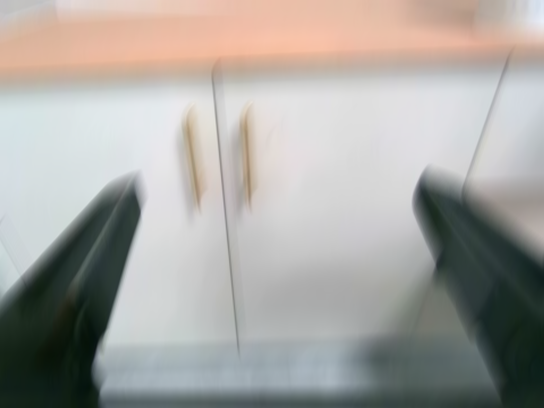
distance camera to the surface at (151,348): 75 centimeters
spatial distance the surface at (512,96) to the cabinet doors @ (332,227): 29 centimeters
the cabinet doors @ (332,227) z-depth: 59 centimeters
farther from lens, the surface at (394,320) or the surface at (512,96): the surface at (394,320)
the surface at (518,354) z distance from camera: 8 centimeters
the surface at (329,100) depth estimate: 47 centimeters
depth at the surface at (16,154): 48 centimeters
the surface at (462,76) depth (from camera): 47 centimeters
